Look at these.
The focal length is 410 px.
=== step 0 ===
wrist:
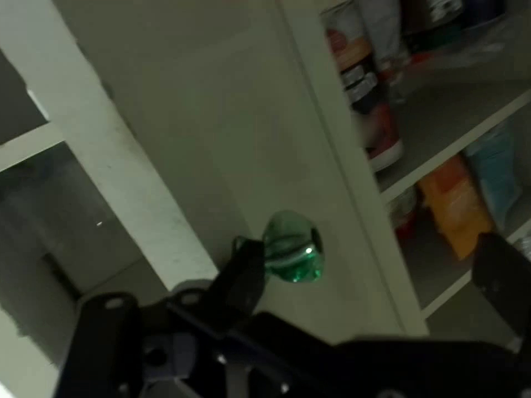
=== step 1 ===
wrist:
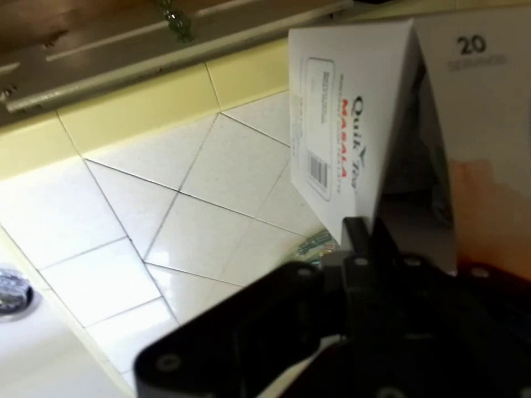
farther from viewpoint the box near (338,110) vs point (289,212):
point (289,212)
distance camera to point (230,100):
0.458 metres
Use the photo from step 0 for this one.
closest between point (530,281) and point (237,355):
point (237,355)
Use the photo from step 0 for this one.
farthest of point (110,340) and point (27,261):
point (27,261)
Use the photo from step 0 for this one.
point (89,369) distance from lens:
0.085 metres
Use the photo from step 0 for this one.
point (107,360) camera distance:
0.087 metres
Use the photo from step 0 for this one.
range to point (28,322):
0.436 metres
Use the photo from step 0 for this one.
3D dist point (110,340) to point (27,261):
0.551 metres
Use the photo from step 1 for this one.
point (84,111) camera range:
0.421 metres
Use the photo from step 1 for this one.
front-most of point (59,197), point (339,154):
point (339,154)
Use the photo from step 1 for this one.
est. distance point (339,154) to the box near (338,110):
0.020 metres
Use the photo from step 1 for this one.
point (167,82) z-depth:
0.432 metres
